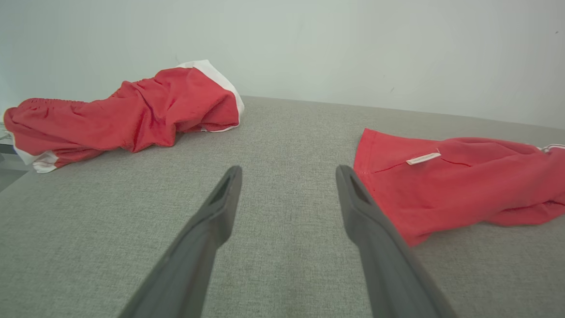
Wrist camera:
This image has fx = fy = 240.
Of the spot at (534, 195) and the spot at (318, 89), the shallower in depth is the spot at (534, 195).
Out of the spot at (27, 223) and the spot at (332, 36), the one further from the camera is the spot at (332, 36).
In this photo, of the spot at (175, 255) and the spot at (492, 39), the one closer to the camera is the spot at (175, 255).
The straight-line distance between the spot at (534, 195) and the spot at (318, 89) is 0.525 meters.
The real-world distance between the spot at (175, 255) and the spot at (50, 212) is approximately 0.256 meters.
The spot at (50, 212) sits 0.225 meters from the camera.
